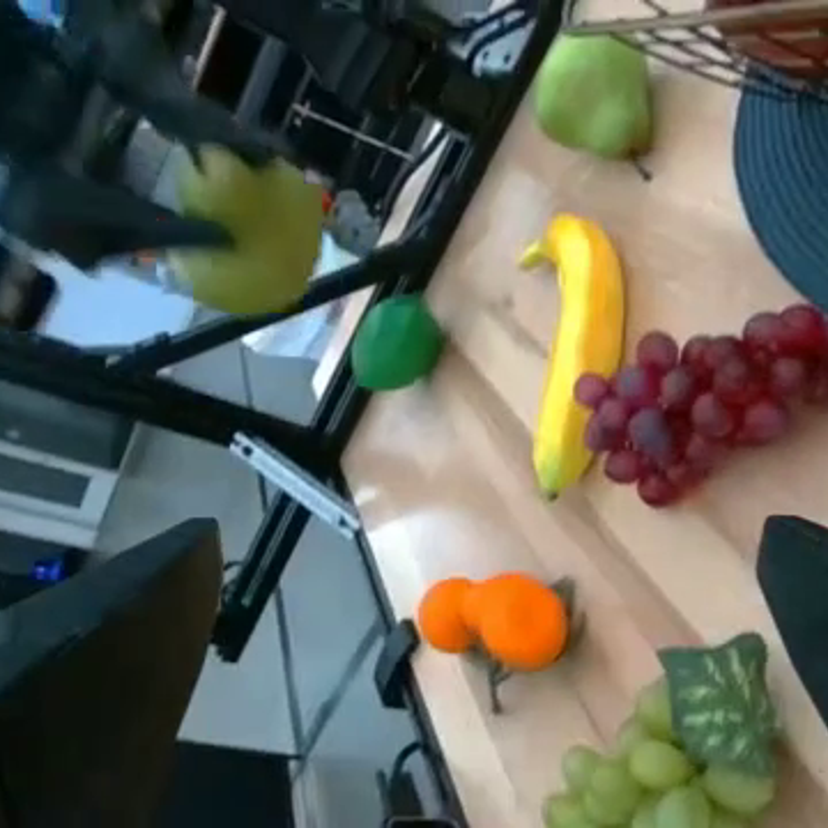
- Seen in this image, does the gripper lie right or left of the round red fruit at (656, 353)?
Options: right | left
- left
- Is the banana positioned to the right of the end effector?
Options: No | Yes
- Yes
